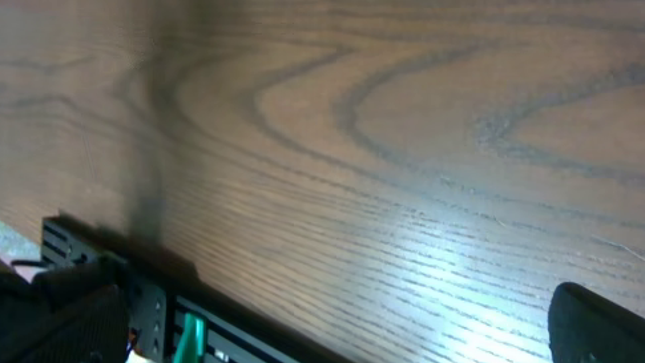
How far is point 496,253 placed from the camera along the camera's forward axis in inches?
8.81

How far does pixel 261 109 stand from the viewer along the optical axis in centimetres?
32.9

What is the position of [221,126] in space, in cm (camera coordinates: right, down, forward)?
(-8.4, -4.6, 35.9)

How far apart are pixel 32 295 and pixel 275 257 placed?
0.665ft

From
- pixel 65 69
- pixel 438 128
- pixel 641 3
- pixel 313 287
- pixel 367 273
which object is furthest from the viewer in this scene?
pixel 65 69

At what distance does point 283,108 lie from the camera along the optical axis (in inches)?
12.36

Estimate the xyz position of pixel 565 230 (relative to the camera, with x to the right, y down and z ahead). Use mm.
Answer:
(116, 23, 203)

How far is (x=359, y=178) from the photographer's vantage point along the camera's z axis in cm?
27.5

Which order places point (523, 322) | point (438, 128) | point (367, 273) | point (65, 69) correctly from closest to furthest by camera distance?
point (523, 322) → point (438, 128) → point (367, 273) → point (65, 69)

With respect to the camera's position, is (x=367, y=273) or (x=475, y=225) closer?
(x=475, y=225)

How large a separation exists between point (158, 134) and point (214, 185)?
0.320 ft

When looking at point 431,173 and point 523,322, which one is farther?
point 431,173

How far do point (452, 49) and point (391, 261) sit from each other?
12.8 cm

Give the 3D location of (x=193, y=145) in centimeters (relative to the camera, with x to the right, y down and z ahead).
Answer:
(-11.5, -3.2, 38.6)

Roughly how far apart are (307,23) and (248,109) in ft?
0.274

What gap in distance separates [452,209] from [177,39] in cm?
29.7

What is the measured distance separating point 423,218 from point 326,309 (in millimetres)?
98

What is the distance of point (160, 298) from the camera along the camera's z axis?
0.380 meters

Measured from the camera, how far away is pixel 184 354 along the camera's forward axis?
1.158 feet

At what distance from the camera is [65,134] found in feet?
1.840

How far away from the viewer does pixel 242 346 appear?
1.073ft

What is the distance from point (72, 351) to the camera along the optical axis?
0.257 ft

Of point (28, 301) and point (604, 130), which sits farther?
point (28, 301)
